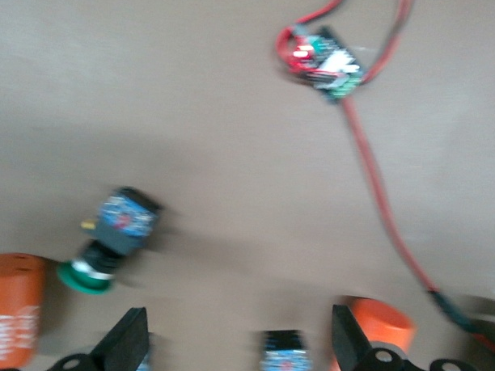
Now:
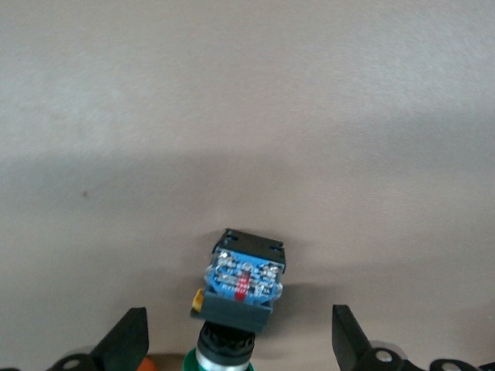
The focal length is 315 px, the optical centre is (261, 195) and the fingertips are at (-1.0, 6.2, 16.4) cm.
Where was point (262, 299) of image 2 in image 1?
[135, 233]
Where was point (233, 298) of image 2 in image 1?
[114, 226]
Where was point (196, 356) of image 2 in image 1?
[71, 262]
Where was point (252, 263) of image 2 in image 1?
[137, 209]
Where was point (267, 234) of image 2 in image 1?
[153, 198]
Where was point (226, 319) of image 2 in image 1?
[104, 239]
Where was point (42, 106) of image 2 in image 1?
[25, 57]
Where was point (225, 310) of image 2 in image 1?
[105, 233]
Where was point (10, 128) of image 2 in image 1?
out of view
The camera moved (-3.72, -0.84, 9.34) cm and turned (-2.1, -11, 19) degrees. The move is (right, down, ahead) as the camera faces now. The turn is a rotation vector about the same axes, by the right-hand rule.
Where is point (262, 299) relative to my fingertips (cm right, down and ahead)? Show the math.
In image 1: (135, 233)
Lens distortion: small
Corrected for the turn = (135, 233) rotated by (2.1, 11, -19) degrees = (216, 247)
Disparity in y = 247 - 299 = -52 px
Pixels from centre = 247 - 195 = 52 px
Depth = (focal length × move down - pixels from centre × move ahead) / disparity = (315 × (-0.84) - 52 × 9.34) / (-52) = (-264.6 - 485.68) / (-52) = -750.28 / (-52) = 14.4 cm
Right of the camera = (x - centre x) × depth / focal length = (262 - 261) × 14.4 / 315 = 0.0 cm
Down from the camera = (y - centre y) × depth / focal length = (299 - 195) × 14.4 / 315 = 4.8 cm
From the fingertips = (right, down, depth) - fingertips = (0.0, 4.8, 14.4) - (-1.0, 6.2, 16.4) = (1.0, -1.4, -2.0) cm
Between the fingers? maybe
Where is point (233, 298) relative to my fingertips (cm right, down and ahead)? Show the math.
In image 1: (114, 226)
Lens distortion: small
Corrected for the turn = (114, 226) rotated by (2.1, 11, -19) degrees = (197, 246)
Disparity in y = 246 - 298 = -52 px
Pixels from centre = 246 - 195 = 51 px
Depth = (focal length × move down - pixels from centre × move ahead) / disparity = (315 × (-0.84) - 51 × 9.34) / (-52) = (-264.6 - 476.34) / (-52) = -740.94 / (-52) = 14.2 cm
Right of the camera = (x - centre x) × depth / focal length = (233 - 261) × 14.2 / 315 = -1.3 cm
Down from the camera = (y - centre y) × depth / focal length = (298 - 195) × 14.2 / 315 = 4.6 cm
From the fingertips = (right, down, depth) - fingertips = (-1.3, 4.6, 14.2) - (-1.0, 6.2, 16.4) = (-0.3, -1.6, -2.2) cm
Between the fingers? maybe
